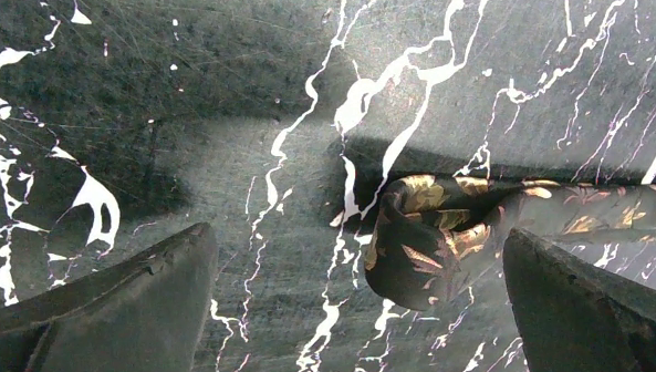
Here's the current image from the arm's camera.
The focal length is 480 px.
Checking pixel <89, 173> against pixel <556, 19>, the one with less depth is pixel <89, 173>.
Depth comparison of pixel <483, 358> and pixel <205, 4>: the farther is pixel <483, 358>.
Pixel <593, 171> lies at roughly 24.9 cm from the camera.
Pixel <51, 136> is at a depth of 13.5 cm.
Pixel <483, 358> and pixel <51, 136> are 28.6 cm apart.
